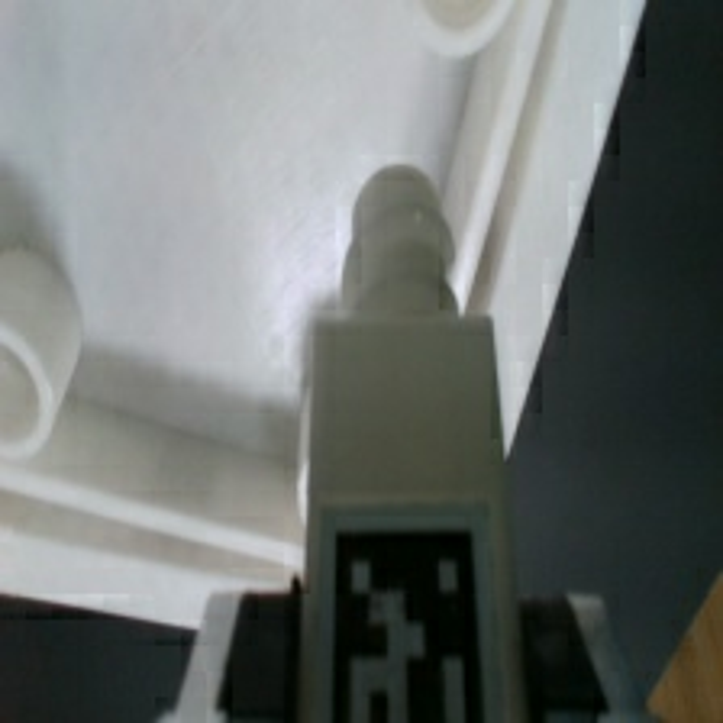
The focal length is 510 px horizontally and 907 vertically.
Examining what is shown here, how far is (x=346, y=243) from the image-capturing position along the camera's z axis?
18.4 centimetres

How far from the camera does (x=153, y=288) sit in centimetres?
18.5

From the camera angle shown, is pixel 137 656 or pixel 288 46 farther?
pixel 137 656

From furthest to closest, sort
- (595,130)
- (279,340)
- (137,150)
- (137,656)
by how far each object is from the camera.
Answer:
(137,656) > (279,340) > (137,150) > (595,130)

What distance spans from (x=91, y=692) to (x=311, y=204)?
0.632 ft

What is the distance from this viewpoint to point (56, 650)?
248 millimetres

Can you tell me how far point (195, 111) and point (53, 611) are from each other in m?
0.162

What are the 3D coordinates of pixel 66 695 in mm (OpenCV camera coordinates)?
(-153, 97, 260)

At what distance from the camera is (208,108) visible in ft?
0.538

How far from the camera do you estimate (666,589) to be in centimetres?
26.4

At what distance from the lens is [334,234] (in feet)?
0.598

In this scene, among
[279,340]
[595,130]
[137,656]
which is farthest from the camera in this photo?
[137,656]

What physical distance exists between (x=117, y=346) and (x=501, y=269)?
140 mm

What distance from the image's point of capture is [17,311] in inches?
6.42

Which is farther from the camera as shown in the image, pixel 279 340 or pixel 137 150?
pixel 279 340

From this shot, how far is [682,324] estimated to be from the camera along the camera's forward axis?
20.7 centimetres

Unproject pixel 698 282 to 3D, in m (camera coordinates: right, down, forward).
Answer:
(0.130, -0.016, 0.201)

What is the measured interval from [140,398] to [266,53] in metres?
0.095

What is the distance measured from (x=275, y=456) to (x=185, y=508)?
39 millimetres

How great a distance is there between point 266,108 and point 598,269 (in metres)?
0.128

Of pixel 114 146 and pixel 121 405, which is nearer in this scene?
pixel 114 146

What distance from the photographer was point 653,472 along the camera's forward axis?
9.24 inches

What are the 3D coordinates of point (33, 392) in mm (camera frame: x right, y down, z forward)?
(-112, 7, 172)
